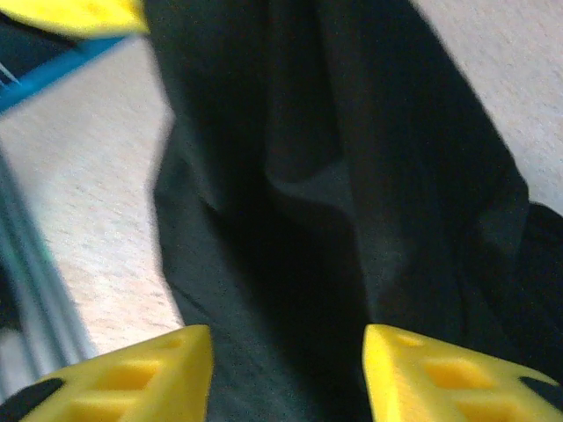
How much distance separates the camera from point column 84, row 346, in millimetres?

304 millimetres

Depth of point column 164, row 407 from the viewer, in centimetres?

6.2 centimetres

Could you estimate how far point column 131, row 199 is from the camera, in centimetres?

38.0 centimetres

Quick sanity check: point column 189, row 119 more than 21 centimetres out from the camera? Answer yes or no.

no

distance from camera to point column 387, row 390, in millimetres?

75 millimetres

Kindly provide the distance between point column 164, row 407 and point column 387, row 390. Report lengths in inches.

1.8 inches

